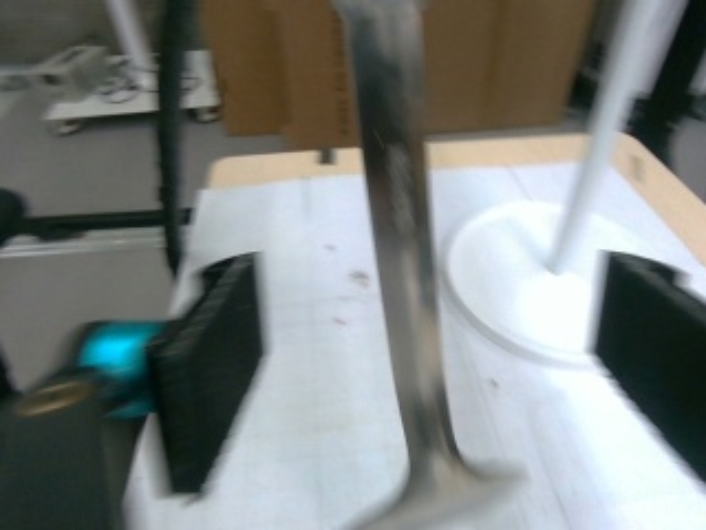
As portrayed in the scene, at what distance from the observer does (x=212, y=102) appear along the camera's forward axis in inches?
87.10

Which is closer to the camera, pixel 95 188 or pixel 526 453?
pixel 526 453

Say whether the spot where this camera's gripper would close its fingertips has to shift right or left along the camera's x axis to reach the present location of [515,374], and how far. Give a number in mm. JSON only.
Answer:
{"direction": "right", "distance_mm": 112}

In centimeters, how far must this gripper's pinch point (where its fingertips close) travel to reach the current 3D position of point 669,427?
5.5

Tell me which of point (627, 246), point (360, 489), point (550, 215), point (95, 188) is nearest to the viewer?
point (360, 489)

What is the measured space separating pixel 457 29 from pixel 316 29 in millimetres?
715

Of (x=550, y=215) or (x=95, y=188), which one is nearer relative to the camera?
(x=550, y=215)

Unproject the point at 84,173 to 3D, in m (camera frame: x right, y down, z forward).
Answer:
(-1.054, -0.361, 1.938)

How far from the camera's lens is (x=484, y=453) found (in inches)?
12.67

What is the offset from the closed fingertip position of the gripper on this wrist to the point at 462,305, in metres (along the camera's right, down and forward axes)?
(0.082, 0.028, 0.307)

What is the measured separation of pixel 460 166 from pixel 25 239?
5.119ft

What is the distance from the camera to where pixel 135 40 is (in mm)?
2379

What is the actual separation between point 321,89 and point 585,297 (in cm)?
129.6

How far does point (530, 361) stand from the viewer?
14.80 inches

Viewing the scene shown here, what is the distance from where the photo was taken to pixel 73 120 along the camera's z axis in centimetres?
220.5

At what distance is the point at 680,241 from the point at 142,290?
132.6 cm

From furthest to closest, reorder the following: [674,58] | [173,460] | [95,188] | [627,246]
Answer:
[95,188], [674,58], [627,246], [173,460]

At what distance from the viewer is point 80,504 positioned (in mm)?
55

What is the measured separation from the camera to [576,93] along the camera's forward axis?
7.909 ft

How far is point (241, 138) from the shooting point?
2.14 meters

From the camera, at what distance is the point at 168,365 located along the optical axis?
0.220 feet

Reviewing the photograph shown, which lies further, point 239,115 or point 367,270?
point 239,115

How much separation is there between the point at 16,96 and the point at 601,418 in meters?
3.07

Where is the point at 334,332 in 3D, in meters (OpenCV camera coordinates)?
(-0.015, 0.057, 0.409)

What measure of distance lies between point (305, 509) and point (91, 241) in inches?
60.55

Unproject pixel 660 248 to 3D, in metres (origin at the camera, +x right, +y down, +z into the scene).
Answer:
(0.317, -0.017, 0.474)

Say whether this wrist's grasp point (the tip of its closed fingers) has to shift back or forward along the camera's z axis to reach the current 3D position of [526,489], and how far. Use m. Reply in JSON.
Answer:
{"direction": "forward", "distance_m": 0.190}
